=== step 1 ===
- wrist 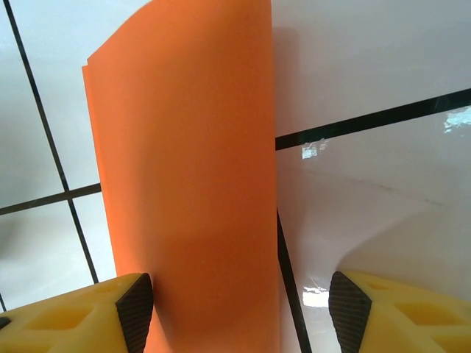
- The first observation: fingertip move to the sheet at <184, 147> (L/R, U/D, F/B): 19 mm to the left / 39 mm up / 21 mm forward
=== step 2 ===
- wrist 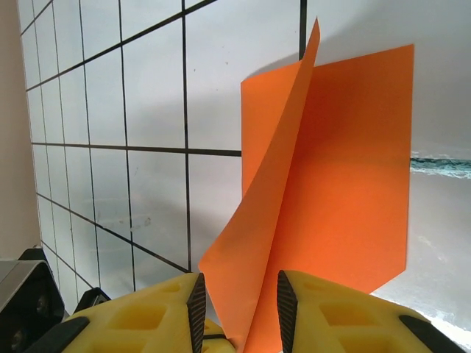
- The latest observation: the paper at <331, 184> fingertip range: 77 mm
